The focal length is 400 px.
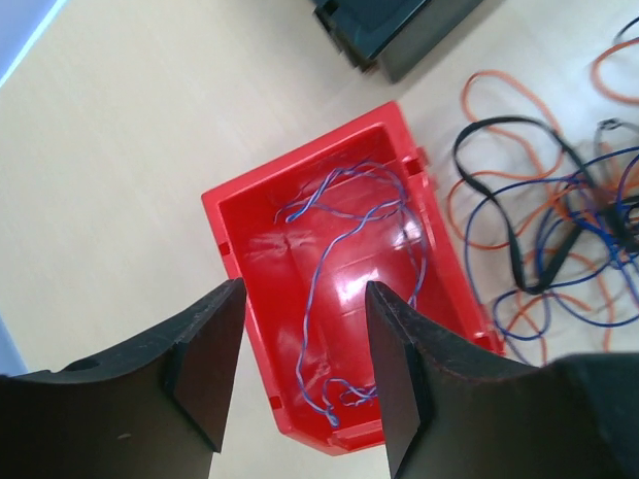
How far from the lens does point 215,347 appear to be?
0.351 feet

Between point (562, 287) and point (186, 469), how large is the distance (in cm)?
23.5

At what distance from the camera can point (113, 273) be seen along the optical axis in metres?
0.351

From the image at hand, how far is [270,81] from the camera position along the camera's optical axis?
0.982 feet

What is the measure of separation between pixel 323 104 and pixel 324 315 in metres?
0.150

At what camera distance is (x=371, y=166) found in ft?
0.853

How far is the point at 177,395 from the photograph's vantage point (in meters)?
0.079

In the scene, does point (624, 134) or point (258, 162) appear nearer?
point (624, 134)

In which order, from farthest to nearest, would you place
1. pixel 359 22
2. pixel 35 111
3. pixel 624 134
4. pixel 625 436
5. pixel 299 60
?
pixel 35 111, pixel 299 60, pixel 624 134, pixel 359 22, pixel 625 436

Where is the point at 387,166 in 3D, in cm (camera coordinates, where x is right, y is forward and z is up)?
(4.4, 26.5, 4.8)

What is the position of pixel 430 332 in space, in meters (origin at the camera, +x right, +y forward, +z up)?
(0.026, 0.093, -0.022)

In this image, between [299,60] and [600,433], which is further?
[299,60]

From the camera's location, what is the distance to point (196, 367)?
3.55 inches

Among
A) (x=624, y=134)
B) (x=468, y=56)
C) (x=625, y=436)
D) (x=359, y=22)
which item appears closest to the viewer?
(x=625, y=436)

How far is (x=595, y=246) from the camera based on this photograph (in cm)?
23.4

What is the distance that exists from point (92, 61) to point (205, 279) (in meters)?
0.222

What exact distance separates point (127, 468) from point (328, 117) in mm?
256

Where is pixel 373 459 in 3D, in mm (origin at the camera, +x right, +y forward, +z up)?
(38, 281, -156)

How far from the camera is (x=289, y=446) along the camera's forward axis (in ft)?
0.986

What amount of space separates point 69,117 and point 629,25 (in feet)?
1.395

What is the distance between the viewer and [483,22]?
25.2 cm

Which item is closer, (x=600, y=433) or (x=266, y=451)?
(x=600, y=433)

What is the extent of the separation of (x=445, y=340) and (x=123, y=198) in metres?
0.329
